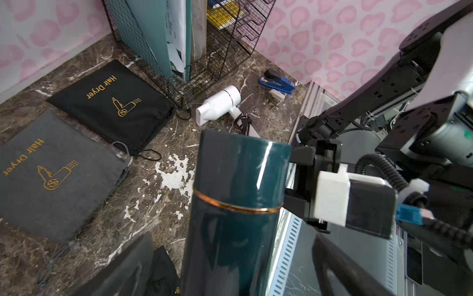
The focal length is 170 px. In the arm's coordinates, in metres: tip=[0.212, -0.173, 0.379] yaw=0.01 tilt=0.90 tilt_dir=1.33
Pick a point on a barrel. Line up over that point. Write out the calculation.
Barrel: pixel (235, 205)
Spot straight below the gripper: (231, 241)
Gap right in the picture ≈ -0.003 m
Gap up in the picture ≈ 0.017 m
Picture right, in the arm's axes = (cos(yaw), sin(yaw)) = (cos(0.01), sin(0.01)) = (1.000, 0.010)
Picture up, in the arm's axes = (-sin(yaw), cos(yaw)) = (-0.010, 1.000)
Move = gap right · picture right + gap up · picture up = -0.003 · (1.000, 0.010) + 0.017 · (-0.010, 1.000) = (-0.003, 0.017) m
New position = tip + move = (0.212, -0.173) + (-0.003, 0.017) = (0.209, -0.156) m
Length of the move = √((-0.003)² + 0.017²) = 0.017 m
Already lined up (within 0.02 m)? 0.017 < 0.02, so yes
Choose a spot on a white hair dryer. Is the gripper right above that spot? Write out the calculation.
White hair dryer: pixel (220, 105)
Spot straight below the gripper: (231, 241)
Gap right in the picture ≈ 0.061 m, ignoring height (the point only appears left of the landing spot because of the viewpoint)
Gap up in the picture ≈ 0.312 m
Picture right, in the arm's axes = (cos(yaw), sin(yaw)) = (cos(0.01), sin(0.01)) = (1.000, 0.010)
Picture up, in the arm's axes = (-sin(yaw), cos(yaw)) = (-0.010, 1.000)
Move = gap right · picture right + gap up · picture up = 0.061 · (1.000, 0.010) + 0.312 · (-0.010, 1.000) = (0.058, 0.313) m
New position = tip + move = (0.212, -0.173) + (0.058, 0.313) = (0.270, 0.140) m
Length of the move = √(0.058² + 0.313²) = 0.318 m
Lined up (within 0.02 m)? 0.318 ≥ 0.02, so no
